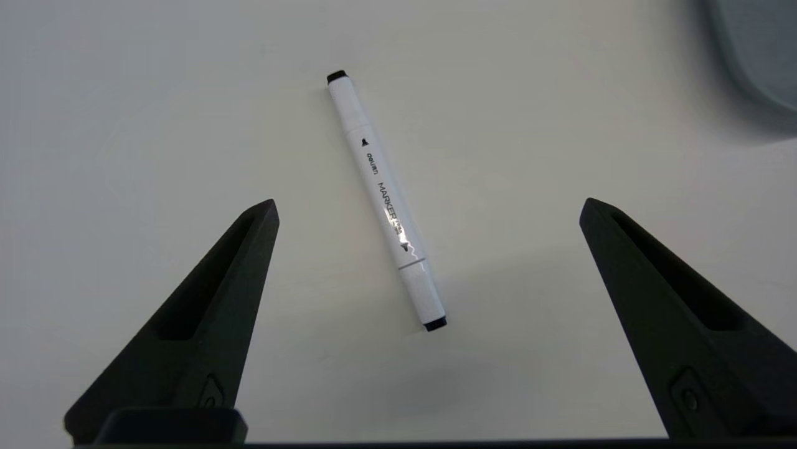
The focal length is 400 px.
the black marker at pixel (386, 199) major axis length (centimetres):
15.3
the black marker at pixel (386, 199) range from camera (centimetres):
21.7
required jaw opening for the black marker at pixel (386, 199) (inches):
0.7
